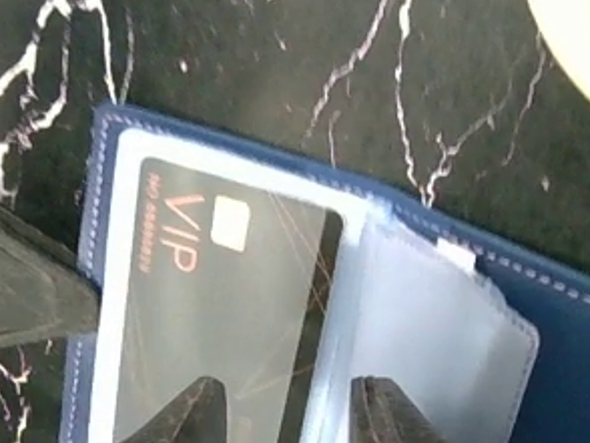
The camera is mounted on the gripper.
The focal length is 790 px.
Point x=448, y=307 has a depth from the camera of 16.4 centimeters.
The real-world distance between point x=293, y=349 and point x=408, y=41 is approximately 7.5 centimeters.
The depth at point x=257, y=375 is 19.4 centimeters.
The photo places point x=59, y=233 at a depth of 23.1 centimeters.
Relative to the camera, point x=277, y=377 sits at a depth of 19.1 centimeters.
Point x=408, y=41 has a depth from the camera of 16.8 centimeters.
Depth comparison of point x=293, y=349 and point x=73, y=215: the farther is point x=73, y=215.
